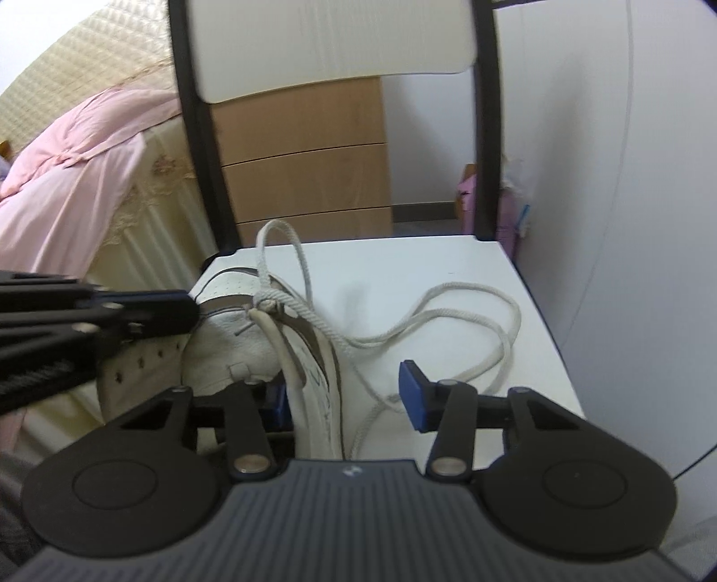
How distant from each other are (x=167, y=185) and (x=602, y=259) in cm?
91.1

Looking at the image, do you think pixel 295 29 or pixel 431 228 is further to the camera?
pixel 431 228

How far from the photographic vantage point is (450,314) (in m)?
0.27

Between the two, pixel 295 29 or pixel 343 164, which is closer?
pixel 295 29

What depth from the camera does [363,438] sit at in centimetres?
19.9

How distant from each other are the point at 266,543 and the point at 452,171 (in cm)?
121.8

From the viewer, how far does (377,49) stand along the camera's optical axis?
266 millimetres

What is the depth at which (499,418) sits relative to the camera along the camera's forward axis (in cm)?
8.2

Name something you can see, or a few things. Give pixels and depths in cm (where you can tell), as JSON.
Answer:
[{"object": "knotted grey-white cord lace", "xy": [478, 319]}, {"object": "white chair seat", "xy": [448, 264], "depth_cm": 32.7}]

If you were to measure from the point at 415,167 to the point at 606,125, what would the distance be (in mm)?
802

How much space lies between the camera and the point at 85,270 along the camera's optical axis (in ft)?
1.42

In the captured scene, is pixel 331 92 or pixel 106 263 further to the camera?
pixel 331 92

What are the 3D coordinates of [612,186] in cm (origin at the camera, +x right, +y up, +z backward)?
(38.3, 15.0, -36.1)

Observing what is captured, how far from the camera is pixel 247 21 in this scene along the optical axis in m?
0.25

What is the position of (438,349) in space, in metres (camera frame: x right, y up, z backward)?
(0.067, -0.046, -0.246)

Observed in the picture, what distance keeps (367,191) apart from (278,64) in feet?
1.40

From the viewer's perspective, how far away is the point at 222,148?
0.63 meters

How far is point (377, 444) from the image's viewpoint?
19.4 cm
